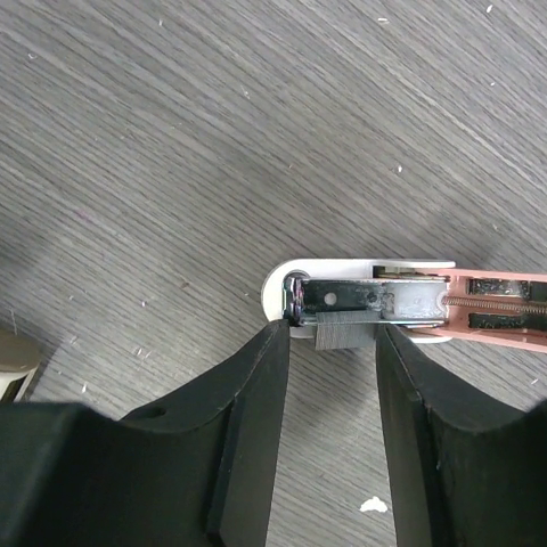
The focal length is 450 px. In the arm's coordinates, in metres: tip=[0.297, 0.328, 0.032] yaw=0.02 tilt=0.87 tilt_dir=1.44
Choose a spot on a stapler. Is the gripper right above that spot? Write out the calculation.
Stapler: at (333, 301)
Where the gripper would land: (330, 331)
Gap right in the picture ≈ 0.001 m
Gap up in the picture ≈ 0.010 m
Picture right, in the arm's axes = (cos(yaw), sin(yaw)) = (cos(0.02), sin(0.02)) = (1.000, 0.020)
Picture up, in the arm's axes = (-sin(yaw), cos(yaw)) = (-0.020, 1.000)
Move = gap right × picture right + gap up × picture up = 0.001 × (1.000, 0.020) + 0.010 × (-0.020, 1.000) = (0.001, 0.010) m
Target = tip + move = (0.297, 0.328) + (0.001, 0.010) = (0.298, 0.338) m
Length of the move = √(0.001² + 0.010²) = 0.010 m
Lined up (within 0.02 m)? 0.010 < 0.02, so yes
